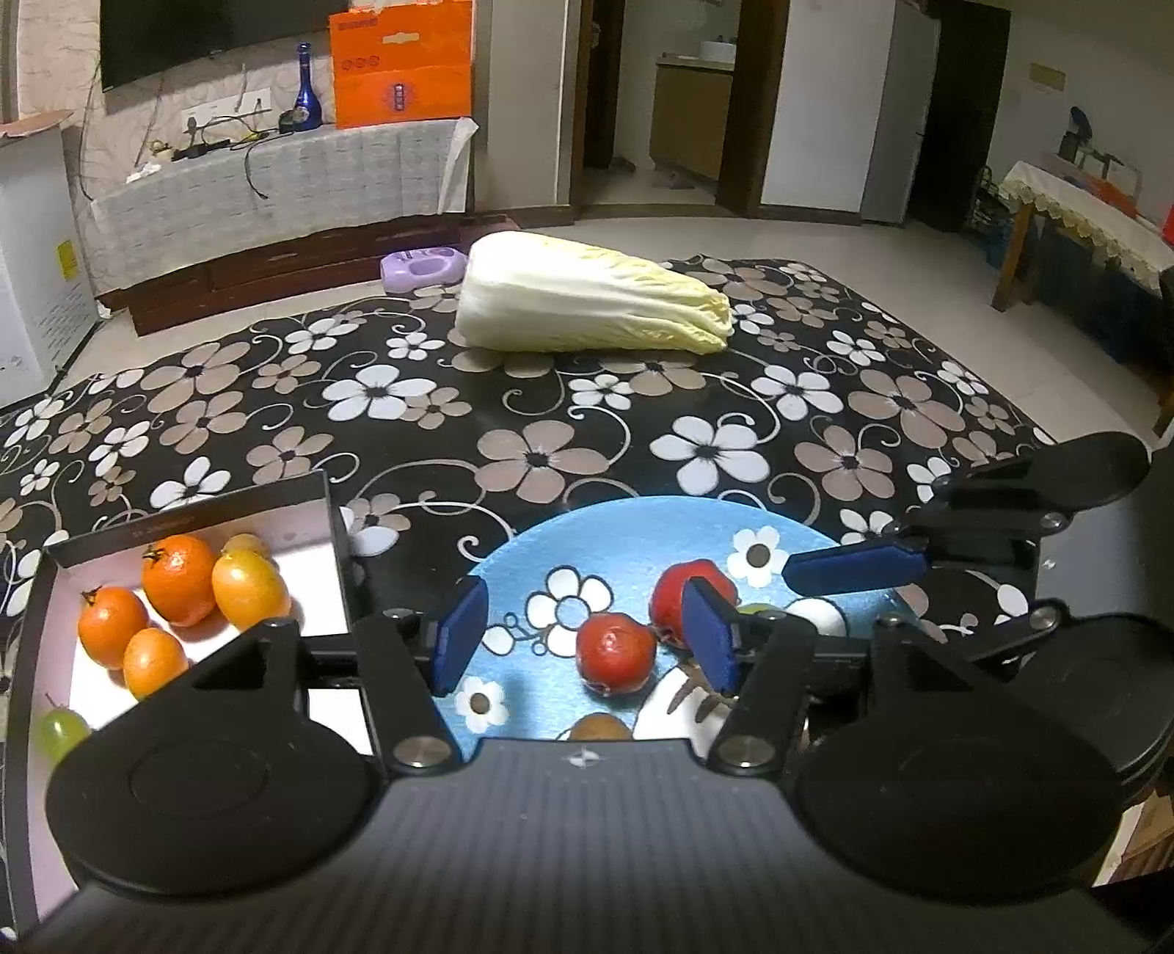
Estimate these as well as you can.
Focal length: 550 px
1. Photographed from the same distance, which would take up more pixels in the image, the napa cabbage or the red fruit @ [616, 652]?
the napa cabbage
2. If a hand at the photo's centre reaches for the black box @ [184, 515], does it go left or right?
left
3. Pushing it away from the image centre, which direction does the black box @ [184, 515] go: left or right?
left
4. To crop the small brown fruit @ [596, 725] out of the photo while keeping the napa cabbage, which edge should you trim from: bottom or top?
bottom
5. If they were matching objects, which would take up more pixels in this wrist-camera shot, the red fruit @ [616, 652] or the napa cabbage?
the red fruit
